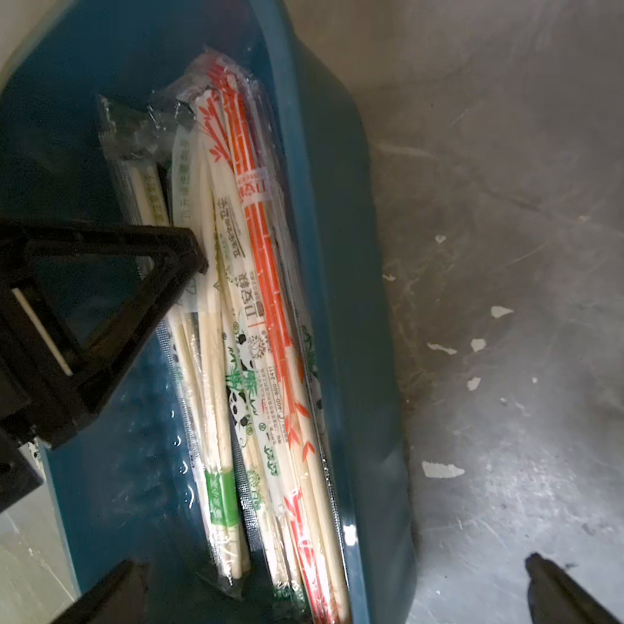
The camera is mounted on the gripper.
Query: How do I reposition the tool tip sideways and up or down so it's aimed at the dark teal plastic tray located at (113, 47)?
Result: Shift it 0.077 meters left and 0.116 meters up.
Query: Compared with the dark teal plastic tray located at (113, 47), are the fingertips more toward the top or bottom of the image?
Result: The fingertips are nearer the bottom of the image than the dark teal plastic tray located at (113, 47).
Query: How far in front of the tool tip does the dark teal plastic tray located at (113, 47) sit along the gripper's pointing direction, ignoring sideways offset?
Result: The dark teal plastic tray located at (113, 47) is 0.111 meters ahead.
